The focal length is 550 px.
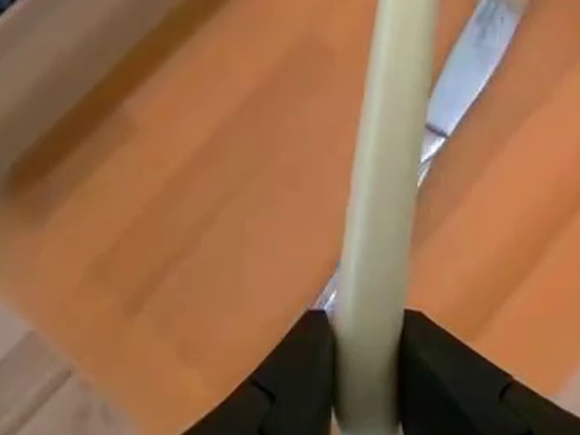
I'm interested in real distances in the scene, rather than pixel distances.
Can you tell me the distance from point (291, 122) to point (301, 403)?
162mm

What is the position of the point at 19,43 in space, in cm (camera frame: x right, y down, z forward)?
(-8.3, -5.3, 17.4)

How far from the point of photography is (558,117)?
0.218 metres

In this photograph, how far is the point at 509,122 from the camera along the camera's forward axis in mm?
217

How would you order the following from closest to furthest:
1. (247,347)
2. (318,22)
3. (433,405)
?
1. (433,405)
2. (247,347)
3. (318,22)

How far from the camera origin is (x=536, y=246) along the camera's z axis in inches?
8.14

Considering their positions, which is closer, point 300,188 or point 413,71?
point 413,71

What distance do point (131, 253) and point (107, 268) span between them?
1.0 centimetres

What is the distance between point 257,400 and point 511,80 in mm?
196

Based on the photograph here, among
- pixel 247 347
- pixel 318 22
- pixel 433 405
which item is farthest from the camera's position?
pixel 318 22

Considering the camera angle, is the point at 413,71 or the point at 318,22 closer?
the point at 413,71

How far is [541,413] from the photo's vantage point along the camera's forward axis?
6.3cm

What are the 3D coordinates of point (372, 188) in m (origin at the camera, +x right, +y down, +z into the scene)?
(0.013, -0.004, 0.082)

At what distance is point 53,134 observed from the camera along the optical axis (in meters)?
0.212

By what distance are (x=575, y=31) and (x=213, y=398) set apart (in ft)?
0.677

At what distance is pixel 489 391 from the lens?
2.72 inches

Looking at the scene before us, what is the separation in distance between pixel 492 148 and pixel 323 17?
0.086 metres

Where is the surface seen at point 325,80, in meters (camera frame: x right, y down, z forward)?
(0.014, -0.054, 0.221)

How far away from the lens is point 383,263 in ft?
0.275

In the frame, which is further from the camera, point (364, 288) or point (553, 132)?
point (553, 132)

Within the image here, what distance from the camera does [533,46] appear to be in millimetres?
224

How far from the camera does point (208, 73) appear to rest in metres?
0.222

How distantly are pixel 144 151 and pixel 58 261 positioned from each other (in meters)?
0.052
